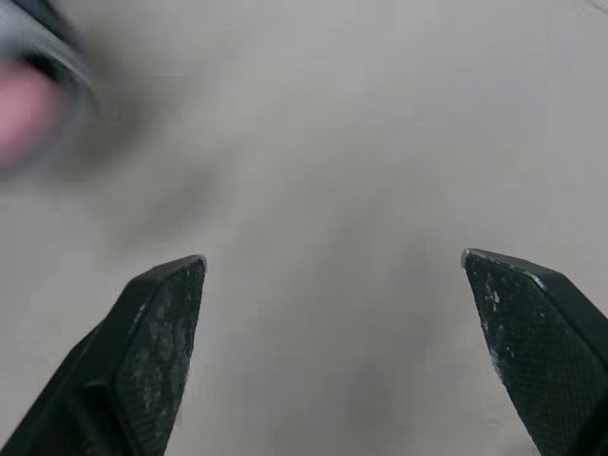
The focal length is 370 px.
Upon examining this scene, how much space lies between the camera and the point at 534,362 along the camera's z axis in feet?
0.230

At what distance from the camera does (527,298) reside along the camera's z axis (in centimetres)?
7.2

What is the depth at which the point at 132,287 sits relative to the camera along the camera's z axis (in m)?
0.070

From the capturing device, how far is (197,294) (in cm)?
9.3

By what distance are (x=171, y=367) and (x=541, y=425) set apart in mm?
71

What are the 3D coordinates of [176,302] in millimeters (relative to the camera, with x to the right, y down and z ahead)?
(-27, 16, 78)

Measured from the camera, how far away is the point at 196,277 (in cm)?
9.3

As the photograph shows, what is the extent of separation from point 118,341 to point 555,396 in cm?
7.6

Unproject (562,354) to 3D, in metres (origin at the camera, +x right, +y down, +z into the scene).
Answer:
(0.044, 0.022, 0.063)

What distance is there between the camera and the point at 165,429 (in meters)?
0.068

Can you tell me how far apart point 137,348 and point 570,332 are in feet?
0.237

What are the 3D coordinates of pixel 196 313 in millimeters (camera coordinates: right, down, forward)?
(-27, 21, 92)

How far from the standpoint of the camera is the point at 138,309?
65 mm

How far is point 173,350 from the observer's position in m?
0.074

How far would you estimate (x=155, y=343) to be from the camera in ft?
0.219
